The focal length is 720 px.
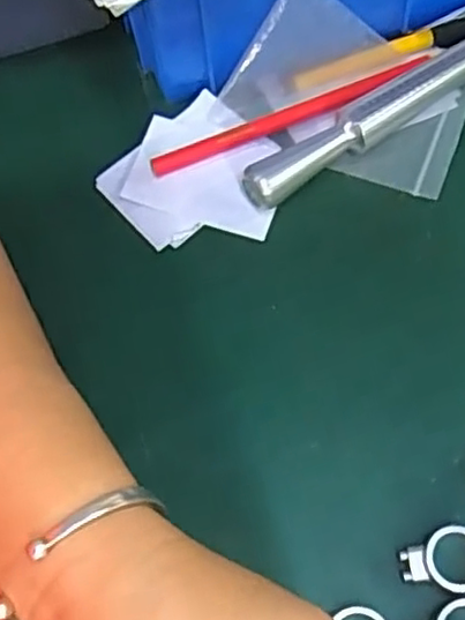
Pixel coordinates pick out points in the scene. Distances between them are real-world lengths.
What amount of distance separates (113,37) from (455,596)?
13.42 inches

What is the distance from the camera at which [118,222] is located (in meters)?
0.365

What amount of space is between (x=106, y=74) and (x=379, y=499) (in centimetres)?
27.6

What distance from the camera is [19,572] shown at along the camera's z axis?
0.207 meters

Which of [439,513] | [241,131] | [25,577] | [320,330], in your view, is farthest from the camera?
[241,131]

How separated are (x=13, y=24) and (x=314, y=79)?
0.163 m

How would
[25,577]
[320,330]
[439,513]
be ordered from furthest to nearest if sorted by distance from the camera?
1. [320,330]
2. [439,513]
3. [25,577]

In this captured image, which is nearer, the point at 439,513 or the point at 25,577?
the point at 25,577

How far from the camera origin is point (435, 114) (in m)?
0.377

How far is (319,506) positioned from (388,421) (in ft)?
0.158

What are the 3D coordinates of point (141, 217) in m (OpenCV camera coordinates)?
(-0.044, -0.045, 0.361)

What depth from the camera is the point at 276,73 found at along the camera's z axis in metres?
0.378

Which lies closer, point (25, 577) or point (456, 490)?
point (25, 577)

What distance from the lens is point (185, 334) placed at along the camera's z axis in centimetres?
34.0

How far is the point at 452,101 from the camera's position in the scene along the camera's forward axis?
0.380 metres

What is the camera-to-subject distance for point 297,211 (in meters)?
0.358

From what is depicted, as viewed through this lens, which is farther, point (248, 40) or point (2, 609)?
point (248, 40)

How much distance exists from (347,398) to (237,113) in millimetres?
160

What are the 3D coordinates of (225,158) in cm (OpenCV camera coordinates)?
(-0.3, -7.5, 36.8)

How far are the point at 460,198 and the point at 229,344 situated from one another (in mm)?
136

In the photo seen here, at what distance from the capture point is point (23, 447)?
8.48 inches

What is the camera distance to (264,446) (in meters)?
0.310

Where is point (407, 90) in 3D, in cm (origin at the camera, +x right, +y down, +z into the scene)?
(8.8, -10.9, 36.3)
